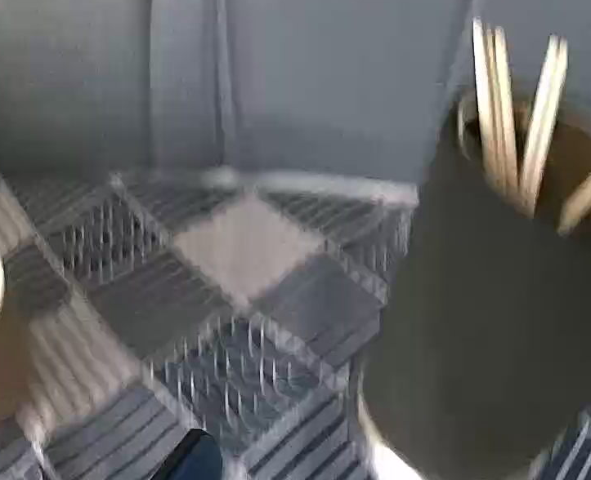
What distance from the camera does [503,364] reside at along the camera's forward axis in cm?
14.4

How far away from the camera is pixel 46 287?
28.9cm

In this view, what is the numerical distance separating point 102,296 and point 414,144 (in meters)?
0.235

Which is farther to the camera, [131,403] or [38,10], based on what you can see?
[38,10]

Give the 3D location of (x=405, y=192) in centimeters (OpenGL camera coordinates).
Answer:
(8.4, 3.8, -38.1)

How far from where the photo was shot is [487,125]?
6.41 inches

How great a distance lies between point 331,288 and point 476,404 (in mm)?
156

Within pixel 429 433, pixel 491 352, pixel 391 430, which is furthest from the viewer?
pixel 391 430

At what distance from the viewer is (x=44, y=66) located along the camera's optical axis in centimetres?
31.7

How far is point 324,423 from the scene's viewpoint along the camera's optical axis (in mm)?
240

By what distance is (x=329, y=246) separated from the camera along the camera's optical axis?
0.336 m

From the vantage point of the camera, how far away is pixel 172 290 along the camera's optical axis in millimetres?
296

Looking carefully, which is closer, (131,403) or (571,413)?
(571,413)

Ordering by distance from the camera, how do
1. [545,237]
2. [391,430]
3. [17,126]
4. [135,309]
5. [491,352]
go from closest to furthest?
1. [545,237]
2. [491,352]
3. [391,430]
4. [135,309]
5. [17,126]

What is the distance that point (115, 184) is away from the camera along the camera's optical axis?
1.195ft

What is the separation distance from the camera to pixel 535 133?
6.40 inches

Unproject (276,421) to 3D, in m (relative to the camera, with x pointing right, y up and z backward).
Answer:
(-0.012, -0.090, -0.239)

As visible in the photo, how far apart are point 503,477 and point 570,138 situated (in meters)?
0.153

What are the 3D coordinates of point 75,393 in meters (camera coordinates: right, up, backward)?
(-0.121, -0.075, -0.238)

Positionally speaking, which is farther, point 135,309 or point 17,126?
point 17,126

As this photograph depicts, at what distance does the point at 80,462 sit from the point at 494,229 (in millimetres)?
213

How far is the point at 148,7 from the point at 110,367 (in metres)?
0.217

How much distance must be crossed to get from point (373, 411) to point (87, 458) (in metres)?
0.145
